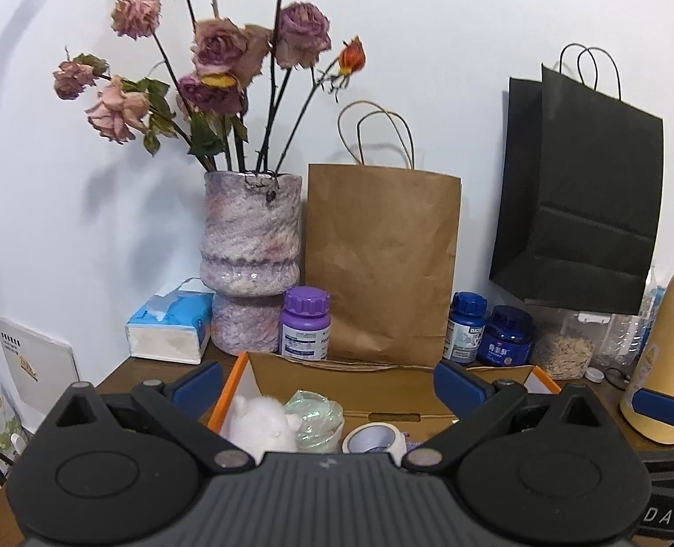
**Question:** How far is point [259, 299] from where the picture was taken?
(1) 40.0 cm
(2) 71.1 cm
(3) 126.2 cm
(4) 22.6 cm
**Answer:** 1

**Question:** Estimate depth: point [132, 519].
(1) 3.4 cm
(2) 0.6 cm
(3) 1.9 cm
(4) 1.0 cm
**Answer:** 1

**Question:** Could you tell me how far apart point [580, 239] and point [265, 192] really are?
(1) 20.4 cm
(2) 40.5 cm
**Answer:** 2

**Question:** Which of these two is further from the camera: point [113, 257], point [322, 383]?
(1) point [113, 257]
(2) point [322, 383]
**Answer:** 1

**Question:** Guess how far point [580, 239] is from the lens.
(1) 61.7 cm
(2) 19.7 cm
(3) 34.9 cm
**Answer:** 3

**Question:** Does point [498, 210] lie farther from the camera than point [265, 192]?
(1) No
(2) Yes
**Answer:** 2

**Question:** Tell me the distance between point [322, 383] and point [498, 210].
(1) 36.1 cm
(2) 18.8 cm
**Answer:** 1

